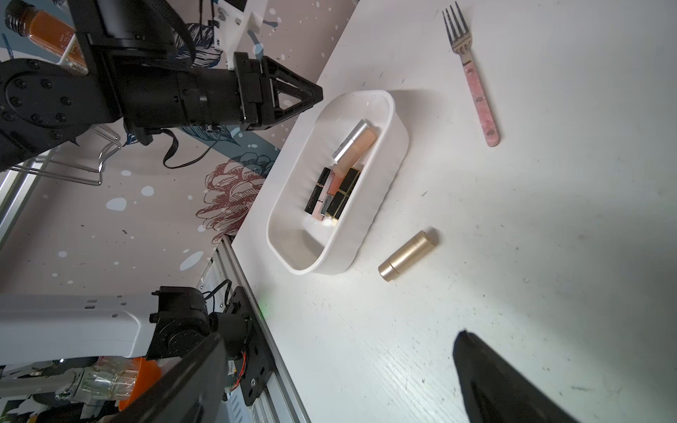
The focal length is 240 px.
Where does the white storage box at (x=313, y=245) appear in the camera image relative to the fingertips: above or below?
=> above
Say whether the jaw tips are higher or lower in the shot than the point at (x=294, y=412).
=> higher
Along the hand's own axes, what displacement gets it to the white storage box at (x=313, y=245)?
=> left by 0.044 m / down by 0.132 m / forward by 0.255 m
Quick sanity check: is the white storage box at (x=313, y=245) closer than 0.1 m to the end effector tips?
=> no
